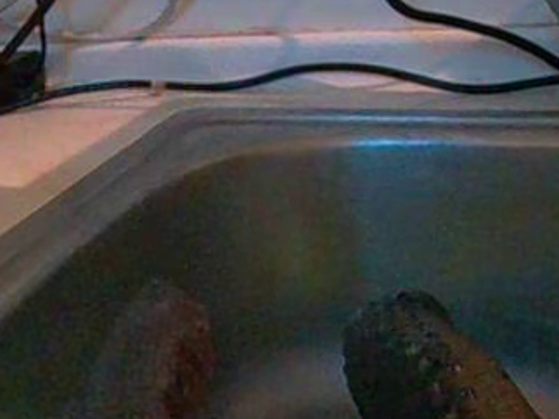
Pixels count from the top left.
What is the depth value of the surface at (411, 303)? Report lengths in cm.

9.5

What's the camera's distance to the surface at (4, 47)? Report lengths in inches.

21.4

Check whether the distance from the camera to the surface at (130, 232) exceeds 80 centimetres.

No.

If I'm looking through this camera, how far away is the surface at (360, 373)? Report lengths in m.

0.098

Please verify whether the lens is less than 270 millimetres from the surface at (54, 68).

No.

